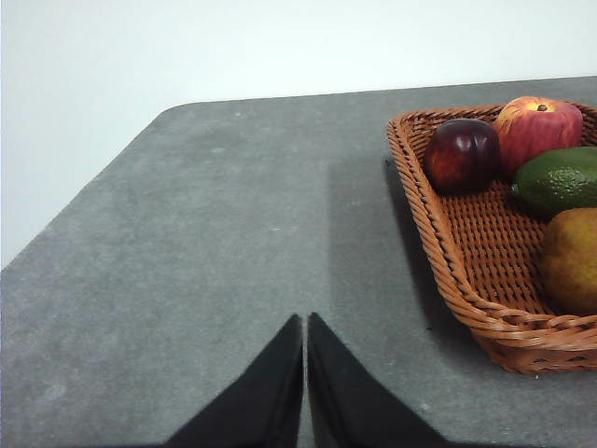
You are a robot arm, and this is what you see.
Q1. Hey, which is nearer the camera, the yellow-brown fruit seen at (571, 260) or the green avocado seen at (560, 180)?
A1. the yellow-brown fruit

